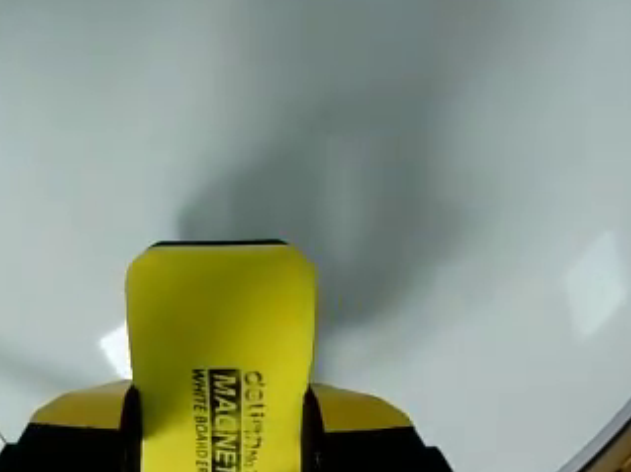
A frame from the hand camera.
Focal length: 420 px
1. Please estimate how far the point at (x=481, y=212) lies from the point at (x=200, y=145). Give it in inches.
roughly 4.5 in
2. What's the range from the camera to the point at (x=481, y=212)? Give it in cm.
roughly 16.3 cm
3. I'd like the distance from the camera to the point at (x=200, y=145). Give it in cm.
roughly 14.4 cm
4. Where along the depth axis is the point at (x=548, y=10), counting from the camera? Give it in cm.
roughly 16.0 cm
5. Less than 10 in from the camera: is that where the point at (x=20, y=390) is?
yes
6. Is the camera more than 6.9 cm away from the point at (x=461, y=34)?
yes
